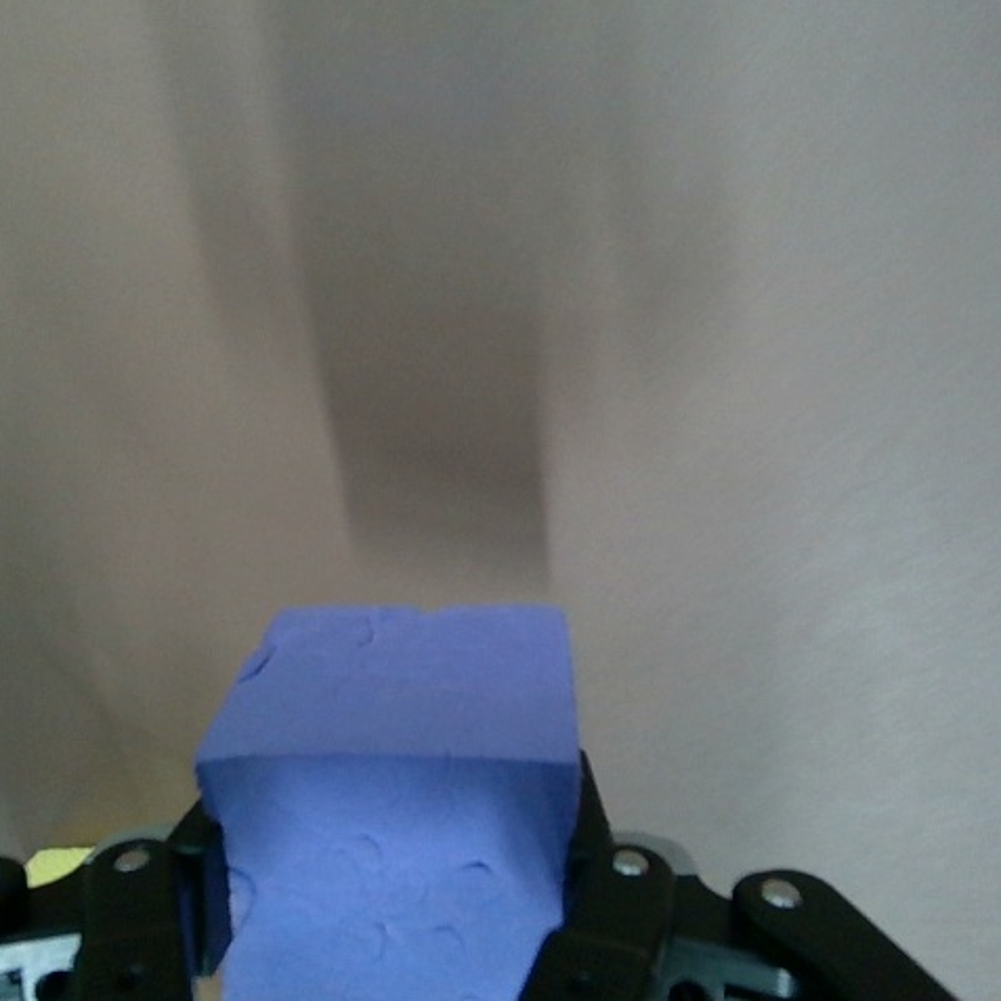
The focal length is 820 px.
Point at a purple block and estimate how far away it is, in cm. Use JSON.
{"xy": [387, 769], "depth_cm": 12.1}
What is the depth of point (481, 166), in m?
0.213
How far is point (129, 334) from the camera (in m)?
0.262
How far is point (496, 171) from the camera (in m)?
0.212
